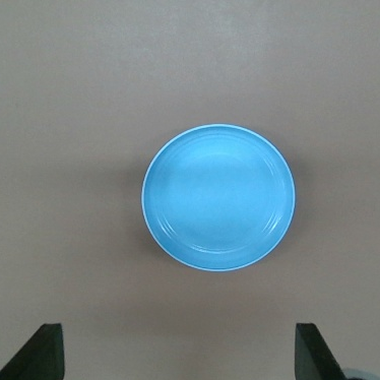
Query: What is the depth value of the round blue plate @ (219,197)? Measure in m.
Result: 0.528
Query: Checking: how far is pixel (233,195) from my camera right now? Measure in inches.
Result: 20.7
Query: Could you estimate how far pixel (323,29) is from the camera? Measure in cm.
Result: 47.6
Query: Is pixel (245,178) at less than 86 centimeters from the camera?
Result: Yep.
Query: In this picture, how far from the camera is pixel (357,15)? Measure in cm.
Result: 47.1
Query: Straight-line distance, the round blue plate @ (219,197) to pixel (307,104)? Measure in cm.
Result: 16.7
